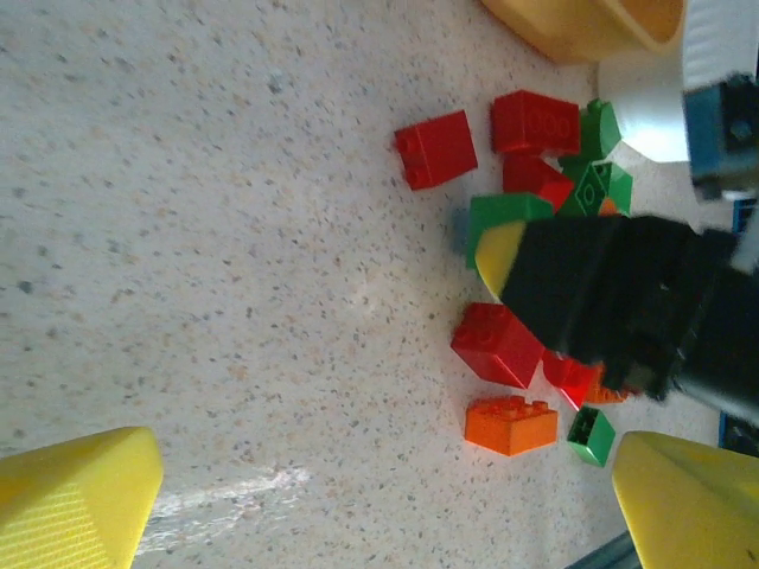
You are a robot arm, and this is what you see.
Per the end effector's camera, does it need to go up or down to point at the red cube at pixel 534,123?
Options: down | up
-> up
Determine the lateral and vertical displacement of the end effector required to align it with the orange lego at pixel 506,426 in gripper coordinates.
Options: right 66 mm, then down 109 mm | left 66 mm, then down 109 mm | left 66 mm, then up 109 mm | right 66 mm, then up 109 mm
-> right 66 mm, then down 109 mm
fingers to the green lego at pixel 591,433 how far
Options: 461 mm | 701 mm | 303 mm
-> 303 mm
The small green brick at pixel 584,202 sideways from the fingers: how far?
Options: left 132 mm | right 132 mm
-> right 132 mm
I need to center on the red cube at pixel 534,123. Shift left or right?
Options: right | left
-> right
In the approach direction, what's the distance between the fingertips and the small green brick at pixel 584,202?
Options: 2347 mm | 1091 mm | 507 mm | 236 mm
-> 236 mm
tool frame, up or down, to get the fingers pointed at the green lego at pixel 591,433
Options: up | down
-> down
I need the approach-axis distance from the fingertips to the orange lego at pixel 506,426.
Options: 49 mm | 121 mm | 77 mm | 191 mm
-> 121 mm
